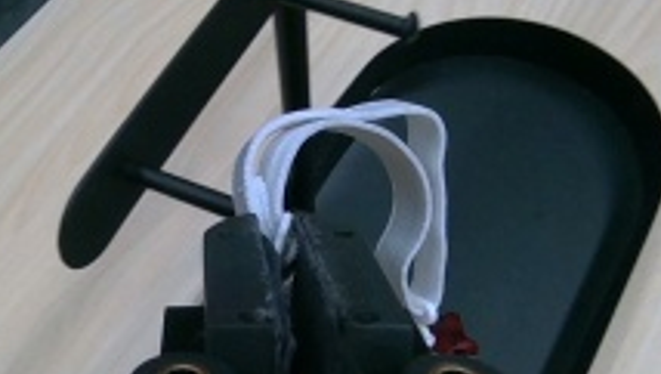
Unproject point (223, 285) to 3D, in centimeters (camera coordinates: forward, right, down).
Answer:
(8.7, -1.4, 1.3)

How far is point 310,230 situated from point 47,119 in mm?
341

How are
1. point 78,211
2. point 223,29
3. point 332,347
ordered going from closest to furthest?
point 332,347 → point 78,211 → point 223,29

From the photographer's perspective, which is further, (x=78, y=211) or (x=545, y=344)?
(x=545, y=344)

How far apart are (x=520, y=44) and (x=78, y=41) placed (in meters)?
0.274

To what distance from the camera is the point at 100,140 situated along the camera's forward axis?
0.391m

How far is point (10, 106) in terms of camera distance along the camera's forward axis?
0.408 meters

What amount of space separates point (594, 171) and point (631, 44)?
0.308 feet

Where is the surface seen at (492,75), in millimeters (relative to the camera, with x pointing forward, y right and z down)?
(401, 89, -62)

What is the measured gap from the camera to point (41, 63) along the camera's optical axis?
42.6cm

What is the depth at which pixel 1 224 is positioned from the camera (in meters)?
0.361

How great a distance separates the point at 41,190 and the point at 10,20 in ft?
4.266

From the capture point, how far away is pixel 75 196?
130 mm

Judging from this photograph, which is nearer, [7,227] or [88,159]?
[7,227]

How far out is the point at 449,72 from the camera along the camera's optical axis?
402 millimetres

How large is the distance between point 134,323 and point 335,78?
186mm

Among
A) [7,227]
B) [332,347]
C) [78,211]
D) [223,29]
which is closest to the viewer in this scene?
[332,347]

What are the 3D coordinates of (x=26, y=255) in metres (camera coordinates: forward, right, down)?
(0.350, -0.169, 0.037)

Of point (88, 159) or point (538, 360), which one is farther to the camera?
point (88, 159)

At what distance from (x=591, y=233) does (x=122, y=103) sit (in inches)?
10.67

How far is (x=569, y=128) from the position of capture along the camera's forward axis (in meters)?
0.383

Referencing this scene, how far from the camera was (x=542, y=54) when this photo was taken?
39.9cm

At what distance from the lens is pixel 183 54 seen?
0.153 m
